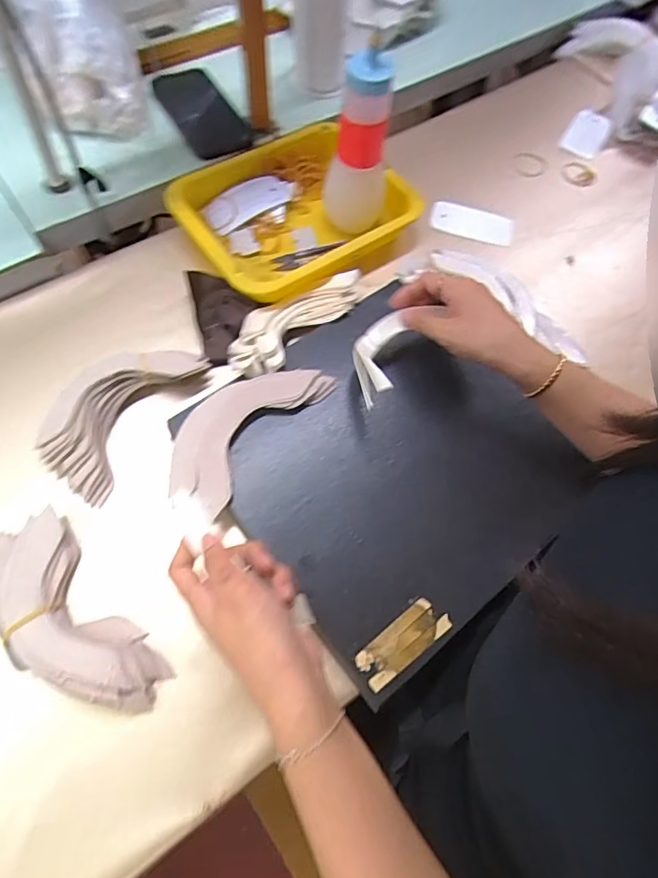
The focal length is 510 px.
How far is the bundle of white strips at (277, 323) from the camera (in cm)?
53.5
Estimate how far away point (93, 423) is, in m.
0.47
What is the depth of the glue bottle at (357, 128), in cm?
54.7
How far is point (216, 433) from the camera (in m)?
0.46
